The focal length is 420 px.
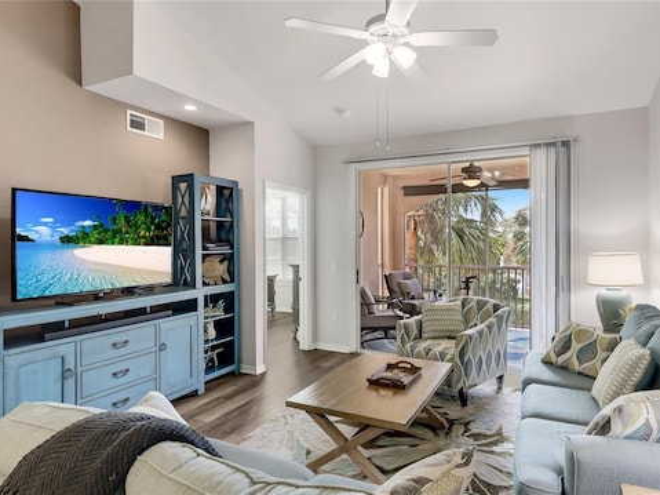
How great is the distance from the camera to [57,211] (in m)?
3.02

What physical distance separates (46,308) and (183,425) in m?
2.36

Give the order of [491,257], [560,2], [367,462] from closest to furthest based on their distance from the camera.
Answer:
[367,462] → [560,2] → [491,257]

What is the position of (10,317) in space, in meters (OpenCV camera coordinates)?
(-1.88, 0.42, 2.58)

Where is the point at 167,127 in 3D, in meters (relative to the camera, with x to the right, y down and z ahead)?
(-1.59, -1.18, 4.21)

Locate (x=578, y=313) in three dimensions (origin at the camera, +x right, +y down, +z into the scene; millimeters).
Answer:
(2431, 647, 3995)

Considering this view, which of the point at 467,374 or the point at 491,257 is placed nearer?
the point at 467,374

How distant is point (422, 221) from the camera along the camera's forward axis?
5.30 metres

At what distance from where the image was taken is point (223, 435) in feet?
9.77

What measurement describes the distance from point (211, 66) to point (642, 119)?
3.94 meters

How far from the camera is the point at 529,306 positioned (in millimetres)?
4251

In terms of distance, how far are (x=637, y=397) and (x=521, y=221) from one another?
10.3ft

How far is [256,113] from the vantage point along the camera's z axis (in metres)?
4.39

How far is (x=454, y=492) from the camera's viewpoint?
79cm

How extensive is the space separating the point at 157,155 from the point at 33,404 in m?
3.34

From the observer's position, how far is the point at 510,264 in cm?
459

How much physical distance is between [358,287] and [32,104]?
3567 millimetres

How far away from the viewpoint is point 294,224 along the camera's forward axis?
25.6 feet

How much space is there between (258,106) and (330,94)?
2.55 ft

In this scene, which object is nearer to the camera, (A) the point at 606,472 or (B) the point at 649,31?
(A) the point at 606,472

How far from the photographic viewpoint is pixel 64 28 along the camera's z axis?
133 inches

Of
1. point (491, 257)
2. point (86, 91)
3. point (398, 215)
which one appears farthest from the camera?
point (398, 215)

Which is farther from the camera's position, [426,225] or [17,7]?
[426,225]
